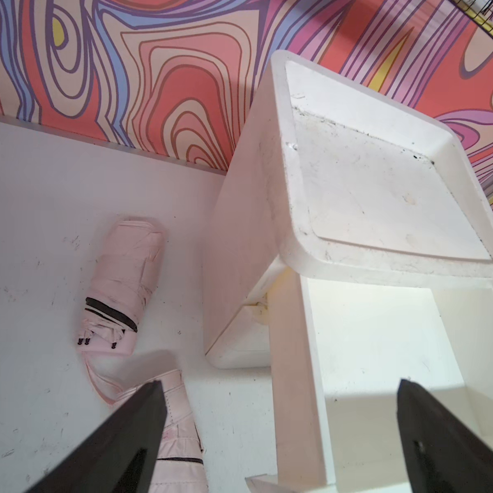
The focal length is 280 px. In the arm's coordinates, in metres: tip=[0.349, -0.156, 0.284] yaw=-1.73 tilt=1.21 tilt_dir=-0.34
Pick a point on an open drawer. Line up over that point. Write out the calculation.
Open drawer: at (294, 341)
Going straight down, the gripper lands at: (174, 455)
Offset right in the picture ≈ 0.037 m
Offset up in the picture ≈ 0.044 m
Picture right, in the arm's axes = (cos(yaw), sin(yaw)) = (cos(-1.73), sin(-1.73)) = (-0.159, -0.987)
Picture up, in the arm's axes = (-sin(yaw), cos(yaw)) = (0.987, -0.159)
Move = offset right · picture right + offset up · picture up = 0.037 · (-0.159, -0.987) + 0.044 · (0.987, -0.159) = (0.038, -0.044) m
New position = tip + move = (0.349, -0.156) + (0.038, -0.044) = (0.387, -0.200) m
Length of the move = √(0.038² + (-0.044)²) = 0.058 m
Lined up already (within 0.02 m)? 0.058 ≥ 0.02, so no
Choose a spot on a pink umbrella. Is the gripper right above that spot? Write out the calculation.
Pink umbrella: at (121, 281)
Going straight down, the gripper lands at: (174, 455)
Offset right in the picture ≈ -0.095 m
Offset up in the picture ≈ 0.149 m
Picture right, in the arm's axes = (cos(yaw), sin(yaw)) = (cos(-1.73), sin(-1.73)) = (-0.159, -0.987)
Picture up, in the arm's axes = (-sin(yaw), cos(yaw)) = (0.987, -0.159)
Move = offset right · picture right + offset up · picture up = -0.095 · (-0.159, -0.987) + 0.149 · (0.987, -0.159) = (0.162, 0.070) m
New position = tip + move = (0.349, -0.156) + (0.162, 0.070) = (0.511, -0.086) m
Length of the move = √(0.162² + 0.070²) = 0.176 m
Lined up (within 0.02 m)? 0.176 ≥ 0.02, so no
